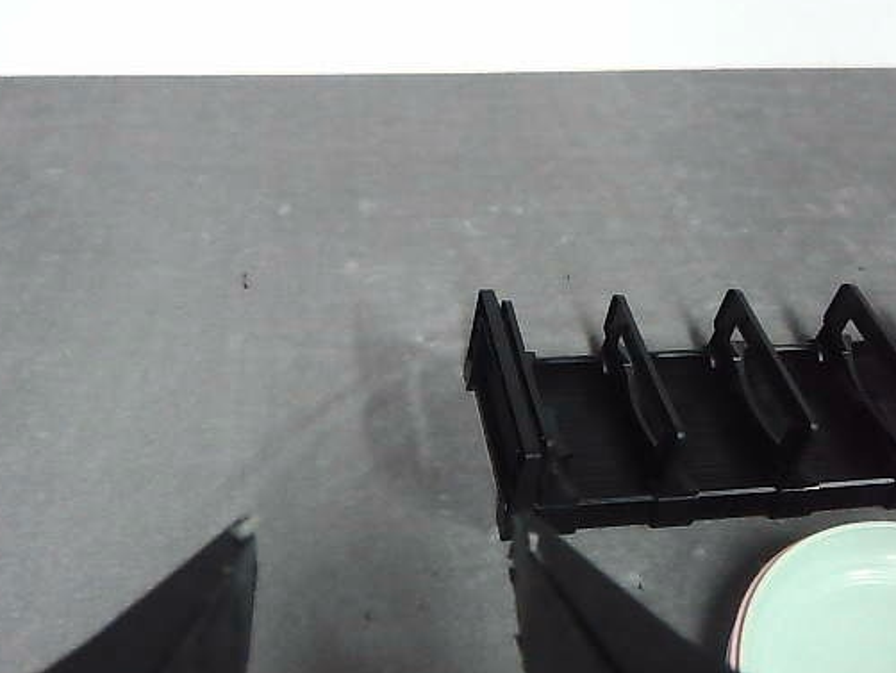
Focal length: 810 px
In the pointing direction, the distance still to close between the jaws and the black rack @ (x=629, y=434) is thirty-four centimetres.
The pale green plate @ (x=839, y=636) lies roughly thirty-eight centimetres from the fingertips.
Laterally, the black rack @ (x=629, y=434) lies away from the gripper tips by fifteen centimetres to the right.
